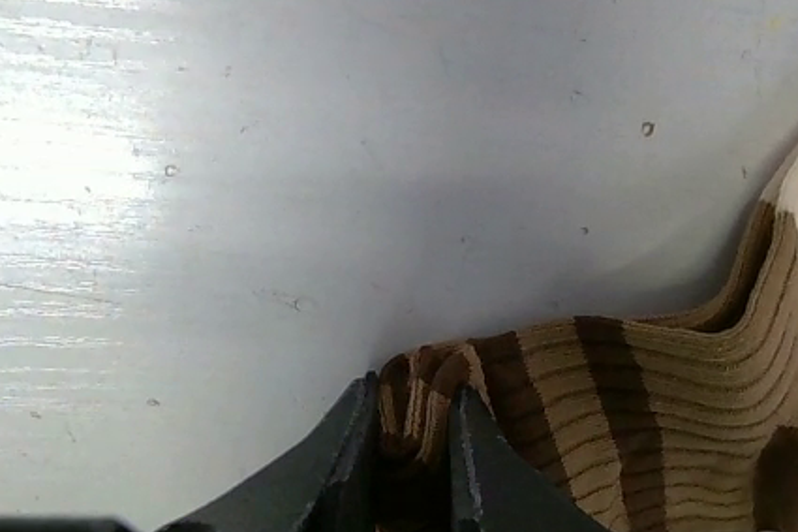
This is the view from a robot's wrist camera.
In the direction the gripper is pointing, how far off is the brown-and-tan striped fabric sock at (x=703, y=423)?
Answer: 0.5 cm
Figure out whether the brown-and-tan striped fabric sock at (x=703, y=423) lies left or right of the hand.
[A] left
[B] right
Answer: B
